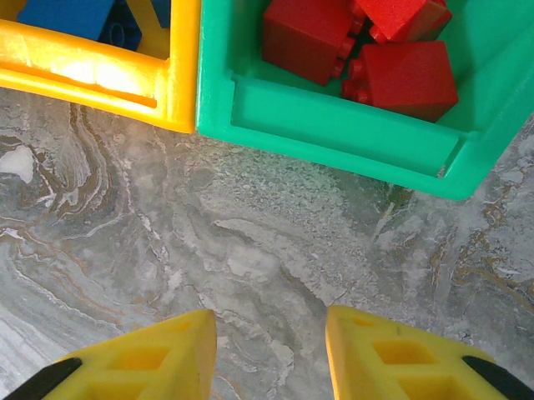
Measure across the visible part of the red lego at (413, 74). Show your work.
Physical size ≈ 4.6 cm
Opposite edges: (354, 59), (455, 86)
Size in pixels = √((455 − 354)² + (86 − 59)²) = 105 px
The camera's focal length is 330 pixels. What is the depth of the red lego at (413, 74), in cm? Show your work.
Distance from the camera = focal length × physical size ÷ size in pixels = 330 × 4.6 ÷ 105 = 14.5 cm
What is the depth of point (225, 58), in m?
0.120
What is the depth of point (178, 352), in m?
0.066
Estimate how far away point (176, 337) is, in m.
0.073
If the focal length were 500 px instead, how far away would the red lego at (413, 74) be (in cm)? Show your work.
Distance from the camera = focal length × physical size ÷ size in pixels = 500 × 4.6 ÷ 105 = 21.9 cm
